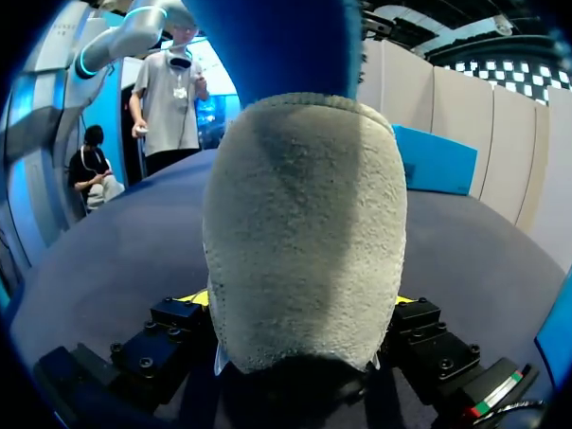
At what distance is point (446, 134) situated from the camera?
1554 mm

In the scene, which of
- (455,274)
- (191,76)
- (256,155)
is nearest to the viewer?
(256,155)

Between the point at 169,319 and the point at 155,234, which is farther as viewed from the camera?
the point at 155,234

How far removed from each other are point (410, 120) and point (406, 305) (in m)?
2.173

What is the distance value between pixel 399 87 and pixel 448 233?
6.307 ft

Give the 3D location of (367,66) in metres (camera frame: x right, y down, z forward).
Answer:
(0.746, -1.399, 1.381)

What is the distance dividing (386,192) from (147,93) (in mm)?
1208

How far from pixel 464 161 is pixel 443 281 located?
434 millimetres

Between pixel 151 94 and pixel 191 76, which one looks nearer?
pixel 151 94

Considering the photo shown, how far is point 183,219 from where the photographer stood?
0.829ft

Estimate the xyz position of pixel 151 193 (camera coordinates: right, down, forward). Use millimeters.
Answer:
(-283, -44, 351)

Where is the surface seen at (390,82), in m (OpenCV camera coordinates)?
(0.961, -1.248, 1.384)

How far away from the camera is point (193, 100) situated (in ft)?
3.324

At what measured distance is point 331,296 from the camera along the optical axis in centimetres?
5.0

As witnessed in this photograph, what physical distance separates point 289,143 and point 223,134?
228.8 centimetres

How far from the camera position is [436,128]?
1609mm

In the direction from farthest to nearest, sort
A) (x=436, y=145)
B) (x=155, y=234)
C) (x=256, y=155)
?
(x=436, y=145) → (x=155, y=234) → (x=256, y=155)

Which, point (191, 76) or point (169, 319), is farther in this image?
point (191, 76)

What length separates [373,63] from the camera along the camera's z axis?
1339 mm

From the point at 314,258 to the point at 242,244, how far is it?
2.0 cm

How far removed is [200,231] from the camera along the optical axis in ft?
0.743

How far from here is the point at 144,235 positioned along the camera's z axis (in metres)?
0.212

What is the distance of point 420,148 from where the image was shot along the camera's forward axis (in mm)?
352
